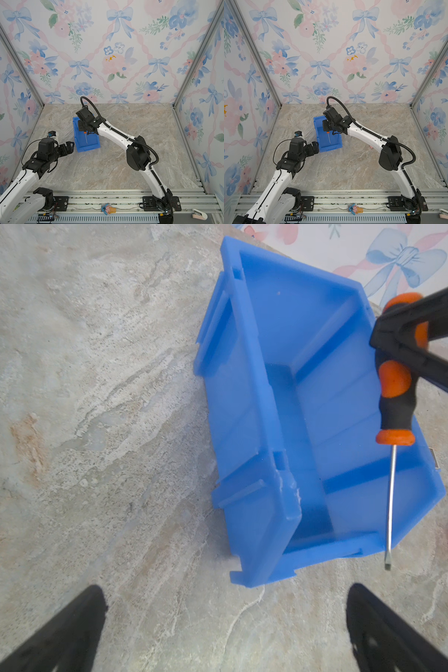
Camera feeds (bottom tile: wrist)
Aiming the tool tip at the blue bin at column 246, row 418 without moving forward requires 0.017 meters to the right and 0.026 meters up.
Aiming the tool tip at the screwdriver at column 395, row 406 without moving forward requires 0.108 meters to the right and 0.042 meters up.
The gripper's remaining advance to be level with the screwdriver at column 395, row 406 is 0.090 meters.
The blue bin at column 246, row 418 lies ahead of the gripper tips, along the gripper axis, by 0.114 meters.
